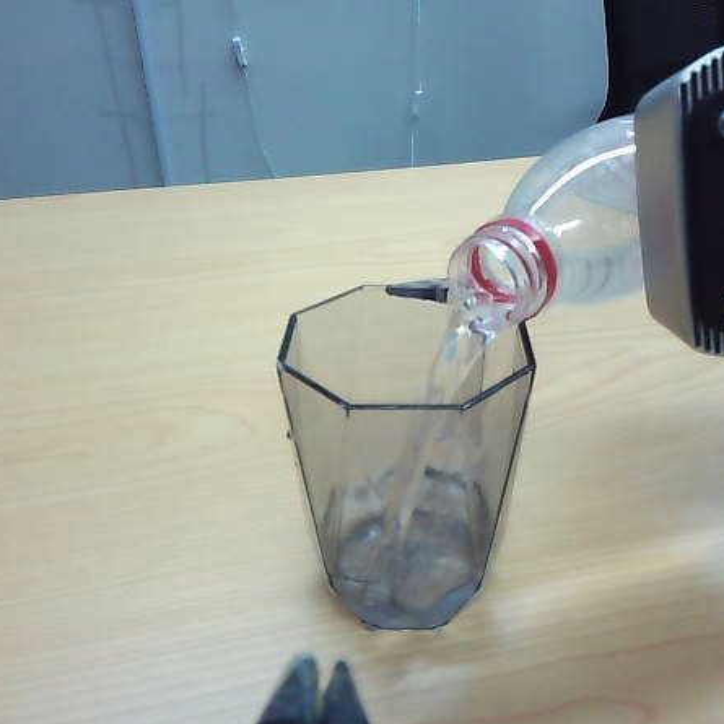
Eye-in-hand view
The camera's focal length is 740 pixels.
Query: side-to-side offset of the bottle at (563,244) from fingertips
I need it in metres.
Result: For the bottle at (563,244): 0.060 m to the right.
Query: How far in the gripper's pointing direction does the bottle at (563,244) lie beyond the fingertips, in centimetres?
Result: Estimated 15.8 cm.
